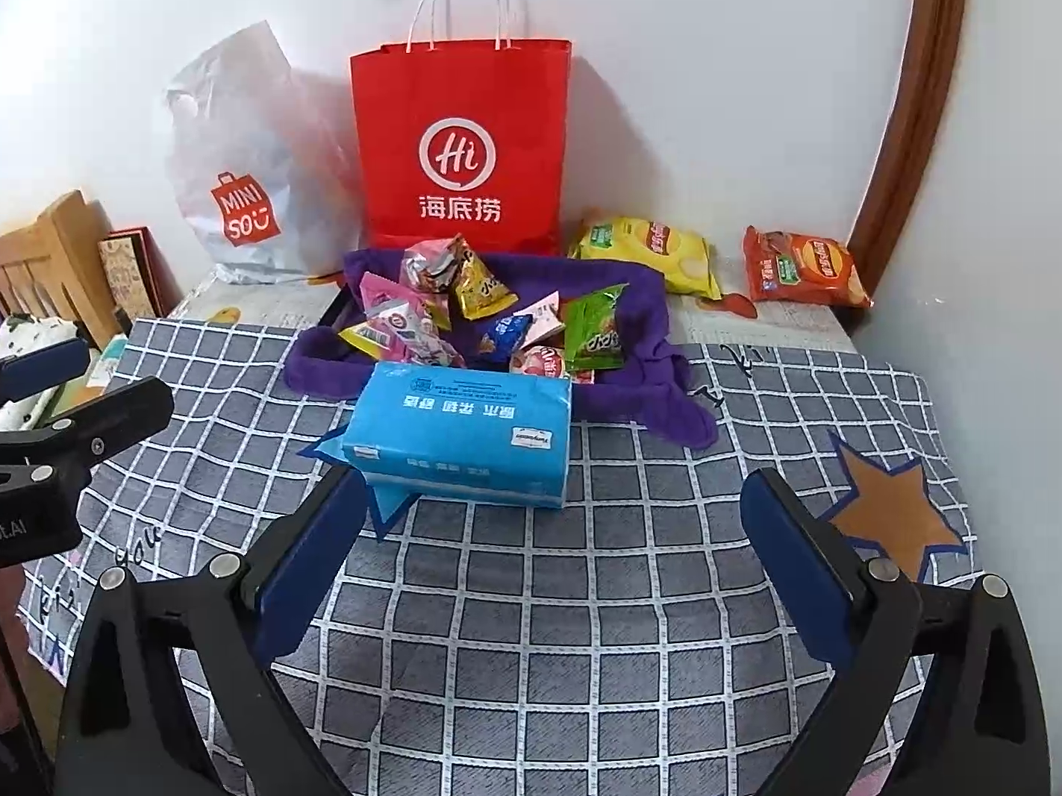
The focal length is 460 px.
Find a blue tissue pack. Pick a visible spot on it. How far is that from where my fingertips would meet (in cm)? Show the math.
Where the fingertips would meet: pixel (559, 467), depth ≈ 12.9 cm
Blue tissue pack: pixel (448, 433), depth ≈ 29.5 cm
Ahead = object depth - fingertip depth = 29.5 - 12.9 = 16.6 cm
Right of the fingertips ≈ -7.2 cm
Down from the fingertips ≈ 2.4 cm
Total distance = √(ahead² + right² + down²) = √(16.6² + (-7.2)² + 2.4²) = 18.3 cm
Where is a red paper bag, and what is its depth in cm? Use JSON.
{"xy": [460, 126], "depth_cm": 42.7}
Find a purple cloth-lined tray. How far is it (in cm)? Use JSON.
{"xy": [647, 392], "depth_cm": 36.4}
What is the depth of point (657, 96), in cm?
49.8
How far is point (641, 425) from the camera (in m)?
0.384
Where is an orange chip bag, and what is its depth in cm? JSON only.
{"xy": [800, 268], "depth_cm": 55.1}
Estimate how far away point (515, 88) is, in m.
0.396
